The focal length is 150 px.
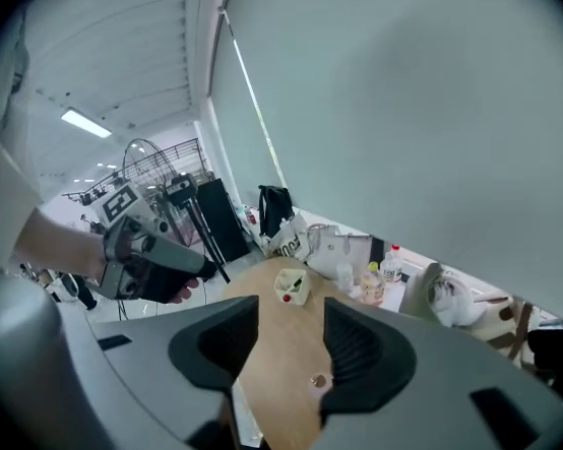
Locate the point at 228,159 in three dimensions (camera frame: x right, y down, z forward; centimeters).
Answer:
(-99.9, -119.9, 269.9)

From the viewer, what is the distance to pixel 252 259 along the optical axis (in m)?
2.044

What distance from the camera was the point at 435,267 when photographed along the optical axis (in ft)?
1.158

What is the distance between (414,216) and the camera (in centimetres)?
40.4

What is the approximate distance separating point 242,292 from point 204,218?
4.506 feet

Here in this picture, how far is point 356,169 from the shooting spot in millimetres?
559

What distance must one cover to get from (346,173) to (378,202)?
0.634 feet

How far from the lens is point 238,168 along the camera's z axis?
2286 mm

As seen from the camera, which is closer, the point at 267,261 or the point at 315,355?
the point at 315,355

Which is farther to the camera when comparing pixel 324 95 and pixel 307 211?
pixel 307 211

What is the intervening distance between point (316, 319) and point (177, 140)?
5.133 meters

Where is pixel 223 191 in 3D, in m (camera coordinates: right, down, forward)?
(-0.732, -0.417, 1.869)

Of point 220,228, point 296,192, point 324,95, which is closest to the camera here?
point 324,95

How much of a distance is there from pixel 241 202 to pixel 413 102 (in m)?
2.876

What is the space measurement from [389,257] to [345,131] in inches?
20.77

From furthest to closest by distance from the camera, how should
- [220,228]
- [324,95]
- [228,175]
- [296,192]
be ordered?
[228,175] > [220,228] > [296,192] > [324,95]

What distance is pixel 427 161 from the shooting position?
0.303 meters

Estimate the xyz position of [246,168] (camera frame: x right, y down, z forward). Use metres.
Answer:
(-0.464, -0.741, 1.947)

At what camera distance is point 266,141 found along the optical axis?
1185mm

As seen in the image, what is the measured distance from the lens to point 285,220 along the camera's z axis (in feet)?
4.081

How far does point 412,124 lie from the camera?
296 mm

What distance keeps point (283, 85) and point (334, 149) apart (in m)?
0.520

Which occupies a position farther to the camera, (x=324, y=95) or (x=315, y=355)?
(x=324, y=95)
